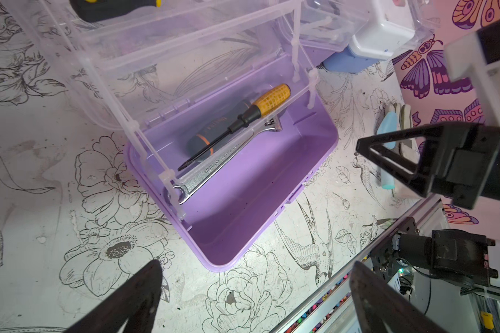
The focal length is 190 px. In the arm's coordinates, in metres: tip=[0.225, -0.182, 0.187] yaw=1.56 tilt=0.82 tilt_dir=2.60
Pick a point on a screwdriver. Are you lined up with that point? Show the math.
Screwdriver: pixel (277, 95)
Going straight down, the gripper lands at: (192, 233)
Offset right in the picture ≈ 0.076 m
Offset up in the picture ≈ 0.162 m
Picture right, in the arm's axes = (cos(yaw), sin(yaw)) = (cos(1.56), sin(1.56)) = (0.011, 1.000)
Picture up, in the arm's axes = (-sin(yaw), cos(yaw)) = (-1.000, 0.011)
Move = offset right × picture right + offset up × picture up = 0.076 × (0.011, 1.000) + 0.162 × (-1.000, 0.011) = (-0.161, 0.078) m
New position = tip + move = (0.225, -0.182) + (-0.161, 0.078) = (0.064, -0.104) m
Distance to move = √((-0.161)² + 0.078²) = 0.179 m
Lined up (within 0.02 m)? 0.179 ≥ 0.02, so no
